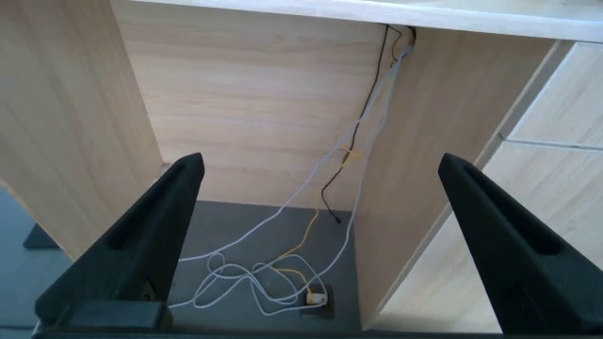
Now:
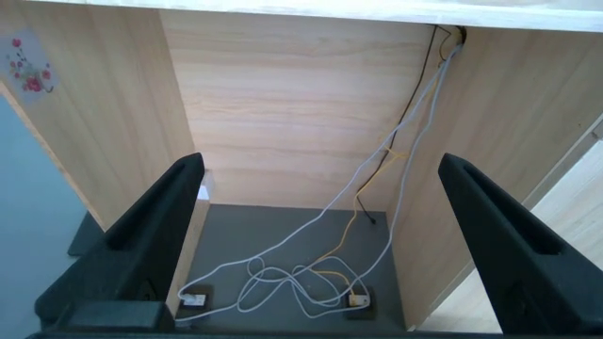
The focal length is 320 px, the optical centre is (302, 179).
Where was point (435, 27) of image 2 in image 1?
[387, 27]
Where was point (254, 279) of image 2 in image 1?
[213, 275]
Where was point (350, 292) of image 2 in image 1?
[307, 290]
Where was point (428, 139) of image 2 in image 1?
[384, 139]
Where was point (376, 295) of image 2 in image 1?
[334, 293]
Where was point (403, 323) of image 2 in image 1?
[359, 322]
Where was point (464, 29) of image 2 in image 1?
[414, 30]
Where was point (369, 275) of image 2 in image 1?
[327, 273]
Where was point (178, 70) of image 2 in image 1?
[134, 62]
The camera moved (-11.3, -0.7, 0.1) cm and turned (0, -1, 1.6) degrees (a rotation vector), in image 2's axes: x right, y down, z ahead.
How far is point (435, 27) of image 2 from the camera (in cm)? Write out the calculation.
In image 1: (387, 27)
Lens distortion: small
Corrected for the turn = (387, 27) rotated by (0, 1, -1.6) degrees = (389, 24)
Shift in x = 389 - 435 = -46 px
Pixels from centre = 389 - 302 = 87 px
Depth = (focal length * move right - pixels from centre * move ahead) / shift = (320 * (-11.3) - 87 * 0.1) / (-46) = (-3616 - 8.7) / (-46) = -3624.7 / (-46) = 78.8 cm
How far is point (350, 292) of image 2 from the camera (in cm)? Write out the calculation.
In image 1: (307, 290)
Lens distortion: small
Corrected for the turn = (307, 290) rotated by (0, 1, -1.6) degrees = (316, 290)
Shift in x = 316 - 350 = -34 px
Pixels from centre = 316 - 302 = 14 px
Depth = (focal length * move right - pixels from centre * move ahead) / shift = (320 * (-11.3) - 14 * 0.1) / (-34) = (-3616 - 1.4) / (-34) = -3617.4 / (-34) = 106.4 cm
